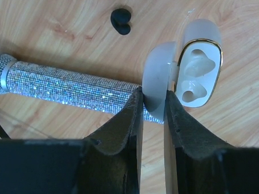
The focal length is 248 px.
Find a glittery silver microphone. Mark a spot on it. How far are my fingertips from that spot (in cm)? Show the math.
Where the fingertips would meet: pixel (155, 94), depth ≈ 14.9 cm
Glittery silver microphone: pixel (66, 87), depth ≈ 27.1 cm
Forward = object depth - fingertip depth = 27.1 - 14.9 = 12.2 cm
Right of the fingertips ≈ -9.9 cm
Down from the fingertips ≈ 0.7 cm
Straight-line distance = √(forward² + right² + down²) = √(12.2² + (-9.9)² + 0.7²) = 15.7 cm
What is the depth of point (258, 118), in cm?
28.9
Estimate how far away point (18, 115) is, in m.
0.376
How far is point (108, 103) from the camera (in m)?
0.271
